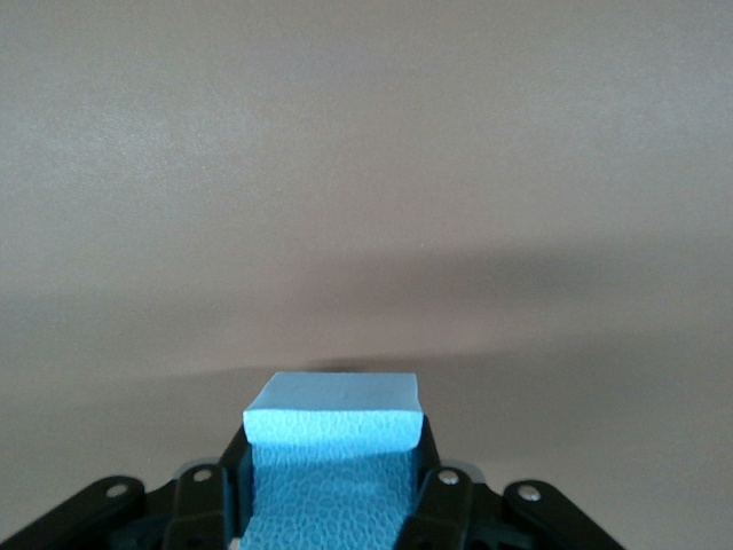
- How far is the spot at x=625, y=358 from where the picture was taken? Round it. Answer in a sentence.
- The distance between the camera and the spot at x=625, y=358 comes out to 9 inches.
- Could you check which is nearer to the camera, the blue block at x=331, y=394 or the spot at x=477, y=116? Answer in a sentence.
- The blue block at x=331, y=394 and the spot at x=477, y=116 differ in depth, and the closer of them is the blue block at x=331, y=394.
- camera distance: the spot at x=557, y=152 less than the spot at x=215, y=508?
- no
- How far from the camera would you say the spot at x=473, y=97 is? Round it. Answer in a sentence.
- The range from the camera to the spot at x=473, y=97 is 8 inches.
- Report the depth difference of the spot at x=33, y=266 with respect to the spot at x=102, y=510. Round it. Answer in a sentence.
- The front-to-back separation from the spot at x=102, y=510 back to the spot at x=33, y=266 is 4 inches.
